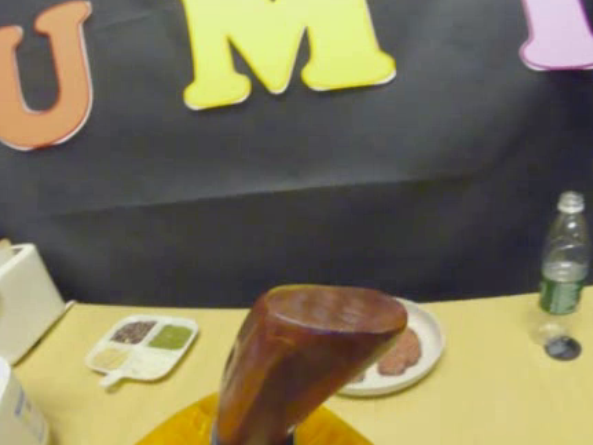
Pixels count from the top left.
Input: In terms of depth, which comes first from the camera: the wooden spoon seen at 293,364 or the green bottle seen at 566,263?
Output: The wooden spoon
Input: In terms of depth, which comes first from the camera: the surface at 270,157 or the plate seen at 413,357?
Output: The plate seen at 413,357
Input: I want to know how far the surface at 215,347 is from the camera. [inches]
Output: Approximately 24.7 in
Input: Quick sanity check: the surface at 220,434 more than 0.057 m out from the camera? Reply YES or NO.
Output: YES
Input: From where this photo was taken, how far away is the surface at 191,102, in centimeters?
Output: Approximately 71.2 cm
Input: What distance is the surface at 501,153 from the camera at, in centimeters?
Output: Approximately 66.9 cm
